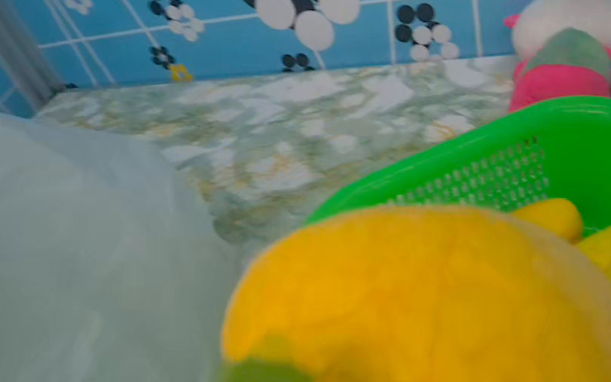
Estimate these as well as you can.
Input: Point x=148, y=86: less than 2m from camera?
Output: Yes.
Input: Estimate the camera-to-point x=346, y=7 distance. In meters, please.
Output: About 0.637m.
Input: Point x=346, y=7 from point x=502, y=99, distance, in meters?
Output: About 0.244m.
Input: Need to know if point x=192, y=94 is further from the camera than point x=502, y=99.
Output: Yes.
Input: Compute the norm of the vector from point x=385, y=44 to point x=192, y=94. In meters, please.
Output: About 0.271m.
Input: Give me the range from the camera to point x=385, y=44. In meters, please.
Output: About 0.650m.
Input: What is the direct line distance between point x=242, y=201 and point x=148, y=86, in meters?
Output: About 0.341m.
